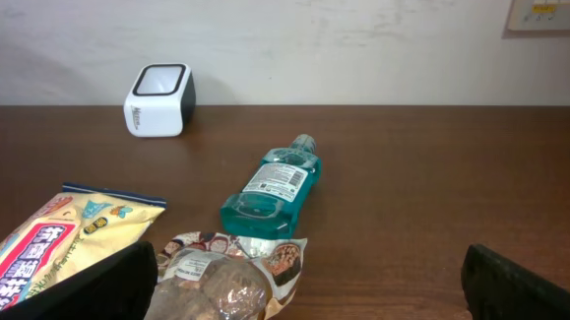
Input: Could you work out how far sideways the hand has to go to line up with the yellow snack packet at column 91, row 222, in inches? Positive means right.
Output: -8
Input: What's the camera depth reading for the yellow snack packet, in inches?
Output: 12
